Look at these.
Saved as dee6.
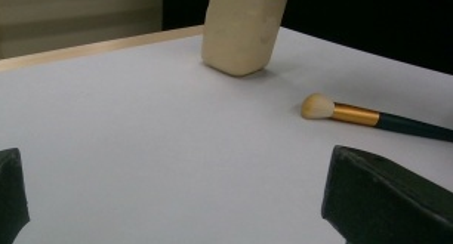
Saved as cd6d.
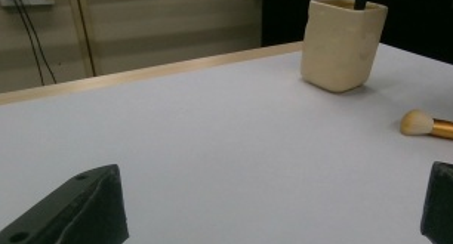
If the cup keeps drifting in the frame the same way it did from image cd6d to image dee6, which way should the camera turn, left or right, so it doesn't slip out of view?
left
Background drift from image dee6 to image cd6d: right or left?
right
